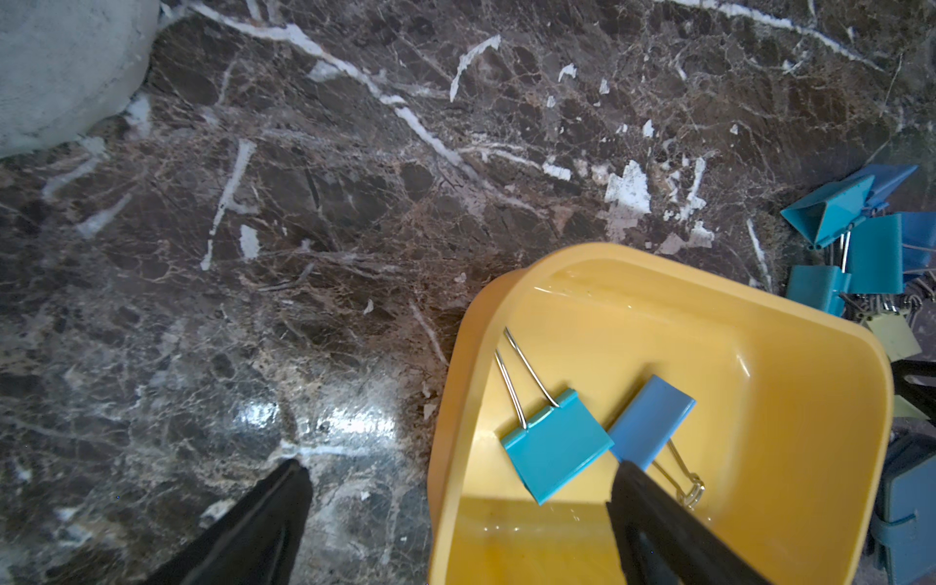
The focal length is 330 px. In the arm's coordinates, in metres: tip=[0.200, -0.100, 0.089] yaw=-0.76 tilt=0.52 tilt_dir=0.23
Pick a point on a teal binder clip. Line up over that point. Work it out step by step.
Teal binder clip: pixel (557, 443)
Spot straight below the gripper: (450, 456)
Gap right in the image ≈ 0.073 m
Gap up in the image ≈ -0.029 m (measured parallel to the ground, though from here the point appears above the landing spot)
Image right, in the arm's axes = (cos(yaw), sin(yaw)) = (cos(-0.76), sin(-0.76)) = (0.725, -0.689)
Image up, in the arm's axes = (-sin(yaw), cos(yaw)) = (0.689, 0.725)
Move = gap right × image right + gap up × image up = 0.073 × (0.725, -0.689) + (-0.029) × (0.689, 0.725) = (0.033, -0.071) m
Target = tip + move = (0.200, -0.100) + (0.033, -0.071) = (0.233, -0.171) m
Length of the move = √(0.033² + (-0.071)²) = 0.078 m
Lined up already (within 0.02 m)? 0.078 ≥ 0.02, so no
